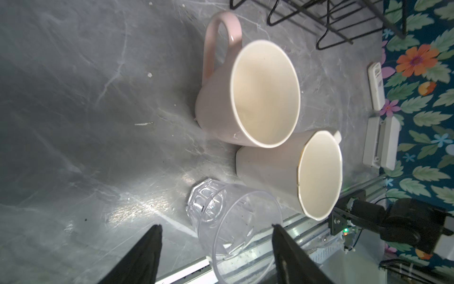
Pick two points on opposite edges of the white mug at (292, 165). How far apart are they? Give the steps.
Real size ≈ 7.3 cm
Edge pixels: (276, 197), (310, 130)
Apparent size = √((310 − 276)² + (197 − 130)²) = 75 px
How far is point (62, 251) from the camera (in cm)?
14.7
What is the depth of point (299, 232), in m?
0.333
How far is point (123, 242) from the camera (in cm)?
17.2
